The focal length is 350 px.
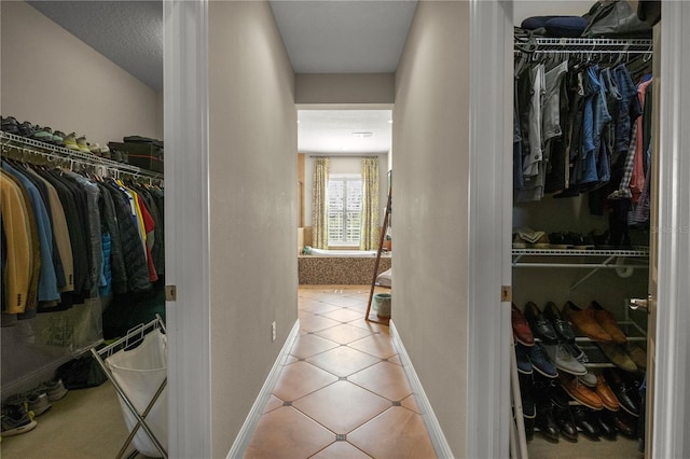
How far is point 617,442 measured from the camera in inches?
71.4

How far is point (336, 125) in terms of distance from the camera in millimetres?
5551

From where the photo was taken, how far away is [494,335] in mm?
1278

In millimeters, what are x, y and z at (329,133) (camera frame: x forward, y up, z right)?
(6023, 1655, -268)

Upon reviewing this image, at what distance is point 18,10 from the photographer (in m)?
2.26

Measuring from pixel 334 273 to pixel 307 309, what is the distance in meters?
1.76

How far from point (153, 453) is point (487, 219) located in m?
1.79

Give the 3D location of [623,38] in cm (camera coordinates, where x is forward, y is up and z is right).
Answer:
(174, 95, 138)

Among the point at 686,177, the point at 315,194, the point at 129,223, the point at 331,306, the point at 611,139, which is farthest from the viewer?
the point at 315,194

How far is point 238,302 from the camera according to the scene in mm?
1683

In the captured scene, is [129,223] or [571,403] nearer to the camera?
[571,403]

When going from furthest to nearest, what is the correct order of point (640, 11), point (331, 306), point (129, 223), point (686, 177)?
point (331, 306), point (129, 223), point (640, 11), point (686, 177)

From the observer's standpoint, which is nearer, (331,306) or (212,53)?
(212,53)

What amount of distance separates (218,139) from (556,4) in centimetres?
209

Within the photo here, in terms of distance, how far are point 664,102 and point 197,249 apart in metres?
1.46

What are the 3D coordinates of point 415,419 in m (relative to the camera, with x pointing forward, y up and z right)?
(2.04, -1.10, 0.41)

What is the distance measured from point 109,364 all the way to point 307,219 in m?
6.50

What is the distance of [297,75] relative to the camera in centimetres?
345

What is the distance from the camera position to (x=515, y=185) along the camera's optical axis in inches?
67.4

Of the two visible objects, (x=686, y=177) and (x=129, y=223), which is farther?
(x=129, y=223)

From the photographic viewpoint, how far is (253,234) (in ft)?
6.34

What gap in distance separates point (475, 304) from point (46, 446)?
2.24 metres

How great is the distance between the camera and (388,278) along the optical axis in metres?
4.95
